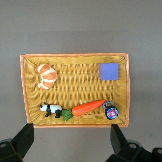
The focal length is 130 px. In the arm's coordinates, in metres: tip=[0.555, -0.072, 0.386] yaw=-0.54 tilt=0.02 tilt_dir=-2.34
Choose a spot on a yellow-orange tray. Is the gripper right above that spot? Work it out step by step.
Yellow-orange tray: at (24, 87)
Where the gripper would land: (78, 87)
Gap right in the image: about -0.201 m
Gap up in the image: about 0.011 m
Image right, in the arm's axes = (cos(yaw), sin(yaw)) = (cos(-0.54), sin(-0.54)) = (0.858, -0.514)
Image up, in the arm's axes = (-sin(yaw), cos(yaw)) = (0.514, 0.858)
Move = gap right * image right + gap up * image up = -0.201 * (0.858, -0.514) + 0.011 * (0.514, 0.858) = (-0.167, 0.113) m
Target = tip + move = (0.555, -0.072) + (-0.167, 0.113) = (0.388, 0.041) m
Length of the move = sqrt((-0.167)^2 + 0.113^2) = 0.202 m
Lined up (within 0.02 m)? 0.202 >= 0.02, so no
